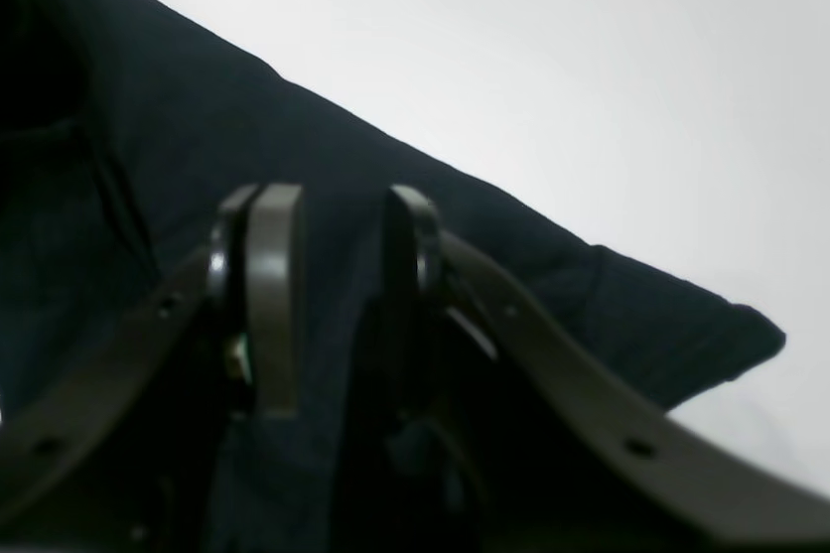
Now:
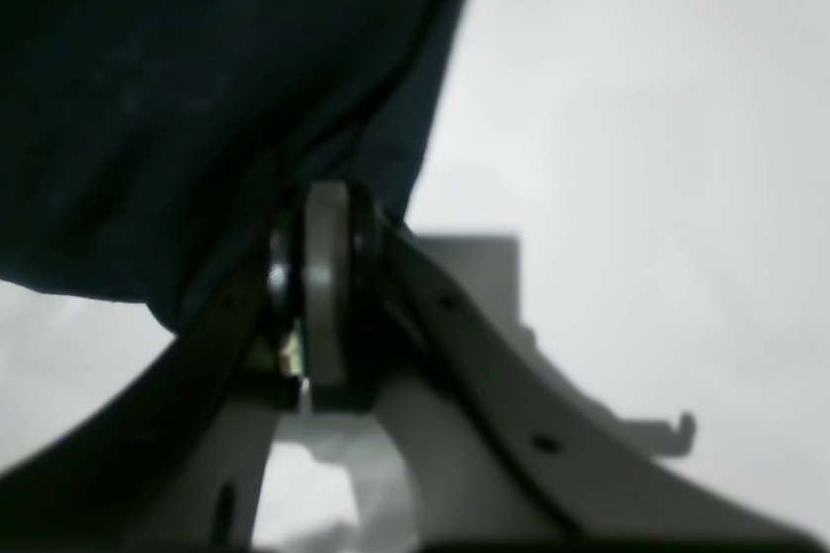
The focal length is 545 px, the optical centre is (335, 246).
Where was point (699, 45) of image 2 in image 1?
[587, 107]
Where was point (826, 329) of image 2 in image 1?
[743, 298]
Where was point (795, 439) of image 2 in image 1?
[749, 397]
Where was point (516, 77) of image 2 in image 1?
[465, 142]
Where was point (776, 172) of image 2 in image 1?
[667, 184]
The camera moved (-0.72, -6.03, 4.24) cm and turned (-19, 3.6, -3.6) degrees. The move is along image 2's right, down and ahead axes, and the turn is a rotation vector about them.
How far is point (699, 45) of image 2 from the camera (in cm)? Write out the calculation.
In image 1: (587, 107)
Lens distortion: small
Without the rotation = (587, 107) rotated by (19, -3.6, 3.6) degrees = (596, -85)
Parallax in y = -85 - 45 = -130 px
Pixels from centre = -85 - 246 = -331 px
Depth = (focal length × move down - pixels from centre × move ahead) / parallax = (545 × (-6.03) - (-331) × 4.24) / (-130) = (-3286.35 - (-1403.44)) / (-130) = -1882.91 / (-130) = 14.5 cm
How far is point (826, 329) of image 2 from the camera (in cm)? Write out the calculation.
In image 1: (743, 298)
Lens distortion: small
Without the rotation = (743, 298) rotated by (19, -3.6, 3.6) degrees = (699, 141)
Parallax in y = 141 - 329 = -188 px
Pixels from centre = 141 - 246 = -105 px
Depth = (focal length × move down - pixels from centre × move ahead) / parallax = (545 × (-6.03) - (-105) × 4.24) / (-188) = (-3286.35 - (-445.2)) / (-188) = -2841.15 / (-188) = 15.1 cm
